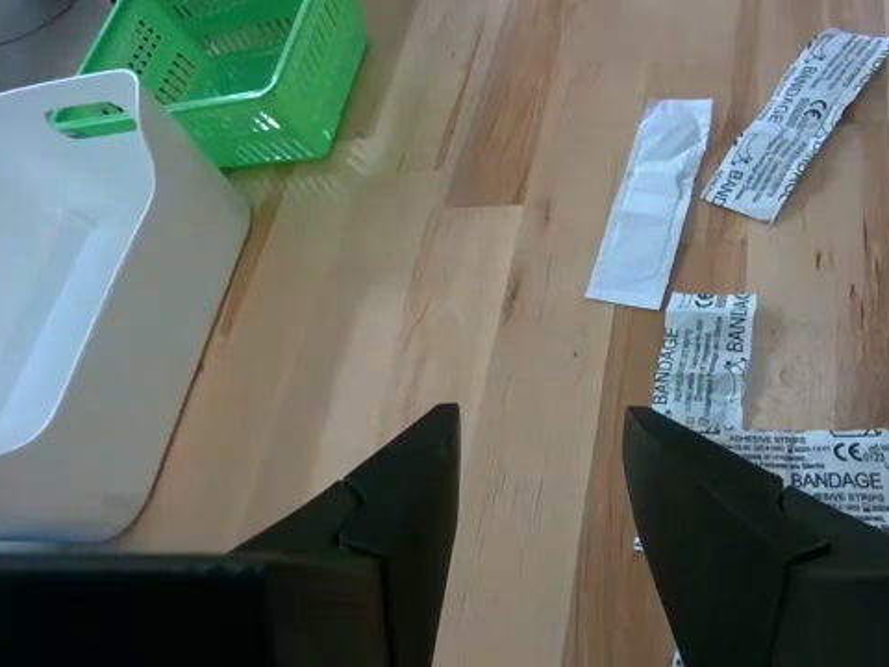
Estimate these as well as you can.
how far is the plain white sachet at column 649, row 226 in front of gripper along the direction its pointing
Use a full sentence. The approach depth from the fingertips to the plain white sachet at column 649, row 226 is about 13.2 centimeters.
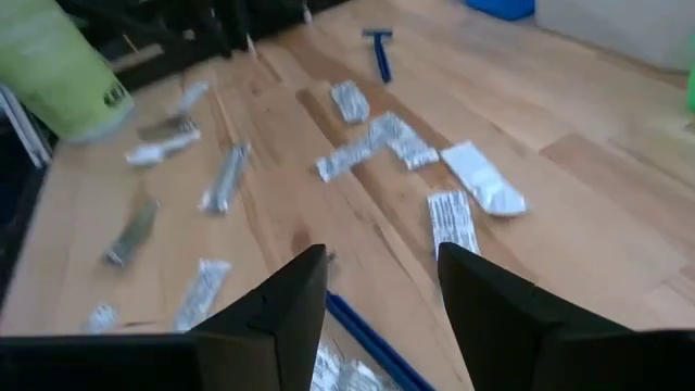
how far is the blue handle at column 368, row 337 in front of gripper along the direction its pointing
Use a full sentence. The approach depth from the fingertips to the blue handle at column 368, row 337 is about 6.8 centimeters.
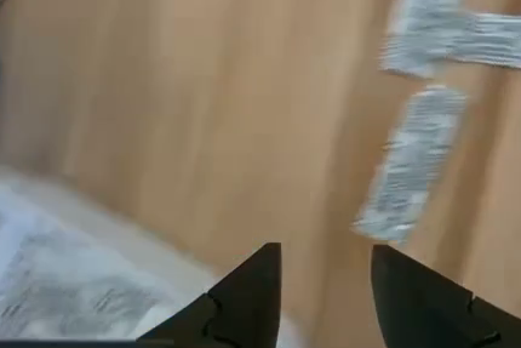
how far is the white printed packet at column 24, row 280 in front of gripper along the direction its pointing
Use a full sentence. The approach depth from the fingertips to the white printed packet at column 24, row 280 is about 8.4 centimeters.
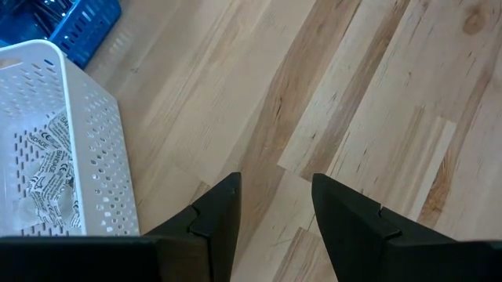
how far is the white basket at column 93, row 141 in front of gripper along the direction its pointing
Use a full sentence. The approach depth from the fingertips to the white basket at column 93, row 141 is about 8.4 centimeters.
